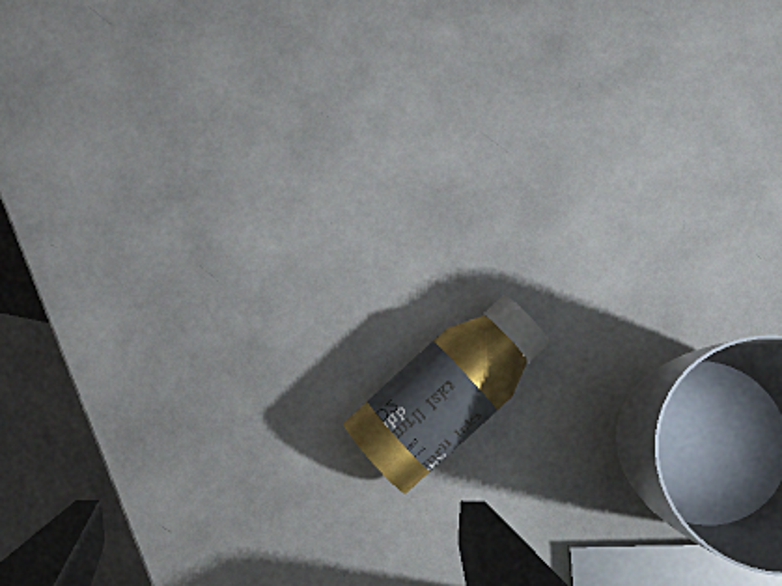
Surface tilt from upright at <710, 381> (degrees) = 90
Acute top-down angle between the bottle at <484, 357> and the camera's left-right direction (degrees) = 42
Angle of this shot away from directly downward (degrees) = 8
